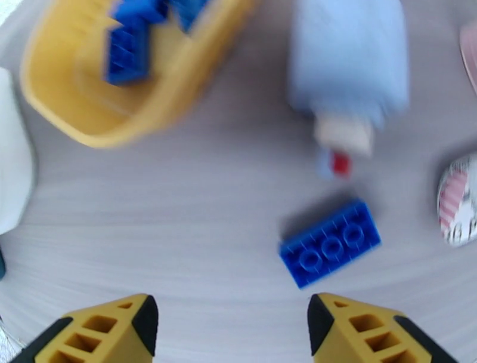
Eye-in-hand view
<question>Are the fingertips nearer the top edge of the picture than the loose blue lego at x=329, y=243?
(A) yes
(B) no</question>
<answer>(B)</answer>
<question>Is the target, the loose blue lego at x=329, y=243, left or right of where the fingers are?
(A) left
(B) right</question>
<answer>(B)</answer>
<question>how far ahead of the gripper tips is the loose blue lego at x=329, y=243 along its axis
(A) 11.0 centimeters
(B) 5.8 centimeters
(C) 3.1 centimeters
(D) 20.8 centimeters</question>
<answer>(B)</answer>
